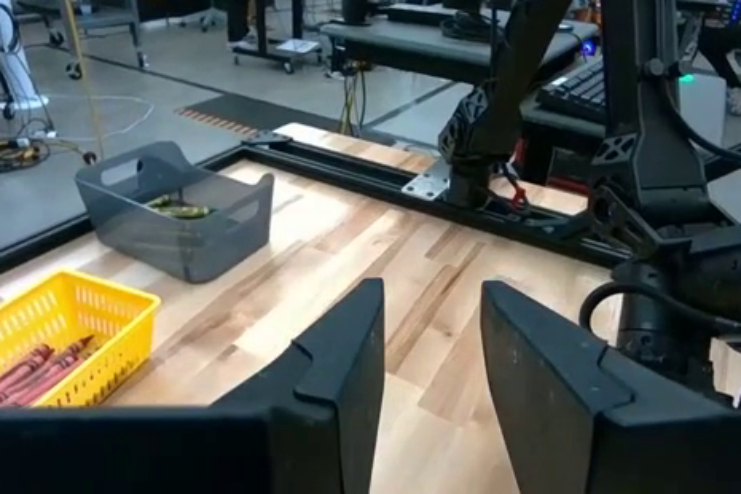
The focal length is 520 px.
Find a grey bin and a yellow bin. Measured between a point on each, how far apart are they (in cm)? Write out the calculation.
Grey bin: pixel (195, 247), depth ≈ 51.7 cm
Yellow bin: pixel (77, 305), depth ≈ 46.0 cm
Difference across the image ≈ 9.8 cm
Depth difference = 51.7 − 46.0 = 5.7 cm
Straight-line distance = √(difference across the image² + depth difference²) = √(9.8² + 5.7²) = 11.3 cm
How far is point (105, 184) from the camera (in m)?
0.604
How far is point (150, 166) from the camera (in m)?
0.652
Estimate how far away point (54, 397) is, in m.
0.348
